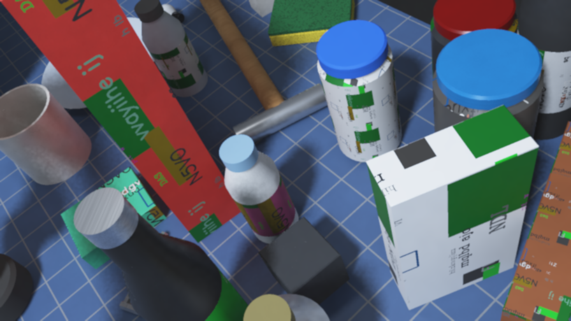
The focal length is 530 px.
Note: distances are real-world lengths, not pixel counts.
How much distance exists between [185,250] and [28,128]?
32.8 centimetres

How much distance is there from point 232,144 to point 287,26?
28.3cm

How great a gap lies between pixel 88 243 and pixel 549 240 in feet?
1.384

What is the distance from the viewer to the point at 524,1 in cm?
42.7

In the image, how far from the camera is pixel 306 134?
1.940 feet

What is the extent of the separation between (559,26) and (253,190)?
10.73 inches

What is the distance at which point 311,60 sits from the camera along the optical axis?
2.166 feet

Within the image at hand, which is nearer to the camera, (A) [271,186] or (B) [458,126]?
(B) [458,126]

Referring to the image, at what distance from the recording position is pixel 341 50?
0.455 metres

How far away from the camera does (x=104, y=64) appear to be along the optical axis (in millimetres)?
365

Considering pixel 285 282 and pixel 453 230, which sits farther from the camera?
pixel 285 282

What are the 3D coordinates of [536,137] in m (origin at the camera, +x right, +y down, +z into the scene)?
(0.242, -0.022, 0.512)

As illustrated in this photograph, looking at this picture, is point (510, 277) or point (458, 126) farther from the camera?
point (510, 277)

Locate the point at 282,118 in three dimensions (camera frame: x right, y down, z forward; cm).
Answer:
(-0.3, -4.6, 58.7)

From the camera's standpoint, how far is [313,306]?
1.179ft

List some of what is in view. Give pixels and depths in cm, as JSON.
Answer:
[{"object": "sponge", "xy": [306, 20], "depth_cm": 66.9}, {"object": "jar", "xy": [360, 88], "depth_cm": 45.6}, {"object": "bottle", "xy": [171, 49], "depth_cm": 61.7}]

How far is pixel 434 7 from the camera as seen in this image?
51.7 cm

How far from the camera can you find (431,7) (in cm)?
112.9
